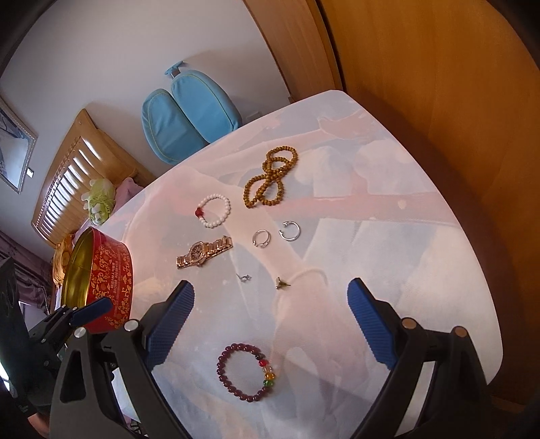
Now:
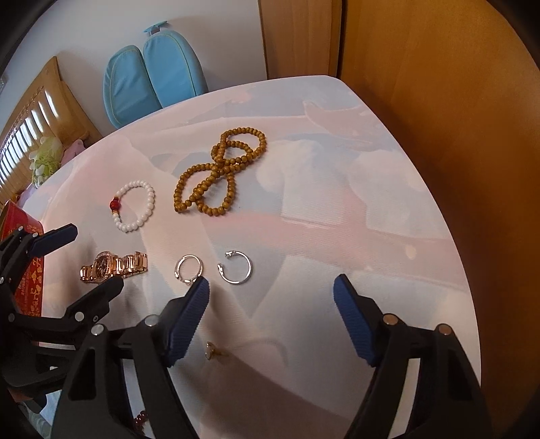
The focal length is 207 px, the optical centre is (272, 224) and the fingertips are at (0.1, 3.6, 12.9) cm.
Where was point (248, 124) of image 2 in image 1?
[283, 143]
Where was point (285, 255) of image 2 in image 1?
[319, 218]
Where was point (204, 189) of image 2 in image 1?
[263, 190]
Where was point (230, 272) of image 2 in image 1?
[287, 234]
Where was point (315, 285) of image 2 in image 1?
[339, 233]
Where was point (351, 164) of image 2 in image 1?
[355, 156]
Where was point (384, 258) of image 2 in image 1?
[383, 210]
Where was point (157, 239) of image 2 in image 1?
[236, 226]
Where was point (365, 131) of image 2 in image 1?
[363, 130]
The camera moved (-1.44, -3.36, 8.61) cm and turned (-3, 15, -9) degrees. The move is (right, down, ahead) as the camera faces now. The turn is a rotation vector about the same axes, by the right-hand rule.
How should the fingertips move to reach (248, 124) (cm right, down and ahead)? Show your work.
Same point in image 1: (283, 143)
Lens distortion: small
With the camera's turn undone = (283, 143) rotated by (3, -15, 9) degrees = (242, 128)
Disparity in x = 242 - 248 = -6 px, too small to triangulate
Depth by eye ≈ 19.3 cm
Right of the camera ≈ -2.4 cm
Down from the camera ≈ -10.2 cm
Offset = (right, down, depth) - fingertips = (-2.4, -10.2, 19.3) - (0.1, 3.6, 12.9) = (-2.5, -13.8, 6.4) cm
Between the fingers? no
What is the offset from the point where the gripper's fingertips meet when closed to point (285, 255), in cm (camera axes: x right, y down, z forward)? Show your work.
Same point in image 1: (319, 218)
Lens distortion: small
With the camera's turn undone = (319, 218) rotated by (3, -15, 9) degrees = (265, 210)
Disparity in y = 210 - 255 = -45 px
Pixels from centre = 210 - 224 = -14 px
Depth = (focal length × move down - pixels from centre × move ahead) / disparity = (207 × (-3.36) - (-14) × 8.61) / (-45) = (-695.52 - (-120.54)) / (-45) = -574.98 / (-45) = 12.8 cm
Right of the camera = (x - centre x) × depth / focal length = (285 - 272) × 12.8 / 207 = 0.8 cm
Down from the camera = (y - centre y) × depth / focal length = (255 - 224) × 12.8 / 207 = 1.9 cm
Offset = (right, down, depth) - fingertips = (0.8, 1.9, 12.8) - (0.1, 3.6, 12.9) = (0.7, -1.7, -0.1) cm
Between the fingers? maybe
